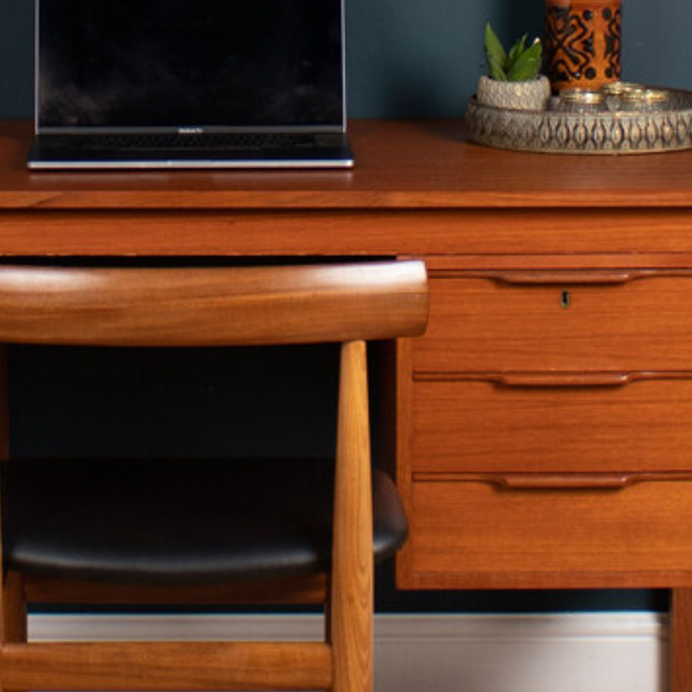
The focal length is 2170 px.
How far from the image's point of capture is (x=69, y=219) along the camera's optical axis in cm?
250

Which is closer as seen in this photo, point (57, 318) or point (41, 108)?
point (57, 318)

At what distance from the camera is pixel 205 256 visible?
2.55 metres

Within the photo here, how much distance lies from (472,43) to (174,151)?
558mm

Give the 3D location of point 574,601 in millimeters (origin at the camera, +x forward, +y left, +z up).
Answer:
(3151, -326, -366)

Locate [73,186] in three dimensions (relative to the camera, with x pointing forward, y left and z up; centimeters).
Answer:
(251, 32, 19)

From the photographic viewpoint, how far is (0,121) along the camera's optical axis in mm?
2962

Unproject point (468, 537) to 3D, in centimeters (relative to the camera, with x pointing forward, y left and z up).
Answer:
(260, -15, -23)

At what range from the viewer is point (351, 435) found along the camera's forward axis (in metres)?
2.15

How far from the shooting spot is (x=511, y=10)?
9.81ft

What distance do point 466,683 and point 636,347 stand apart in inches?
29.9

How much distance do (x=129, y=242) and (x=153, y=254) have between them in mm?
34

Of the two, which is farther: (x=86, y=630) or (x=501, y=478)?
(x=86, y=630)

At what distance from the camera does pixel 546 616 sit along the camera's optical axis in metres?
3.13

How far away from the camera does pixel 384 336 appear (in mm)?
2077

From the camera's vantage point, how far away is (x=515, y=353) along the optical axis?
2.56 meters

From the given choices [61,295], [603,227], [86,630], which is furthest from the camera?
[86,630]

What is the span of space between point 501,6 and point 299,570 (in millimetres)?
1051

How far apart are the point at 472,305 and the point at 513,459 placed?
0.19 metres

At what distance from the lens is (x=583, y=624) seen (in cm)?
313

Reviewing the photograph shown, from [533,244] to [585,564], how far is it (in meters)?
0.39

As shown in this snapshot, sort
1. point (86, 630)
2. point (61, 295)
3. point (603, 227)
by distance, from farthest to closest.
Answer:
point (86, 630) → point (603, 227) → point (61, 295)

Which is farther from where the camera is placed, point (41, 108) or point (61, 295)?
point (41, 108)
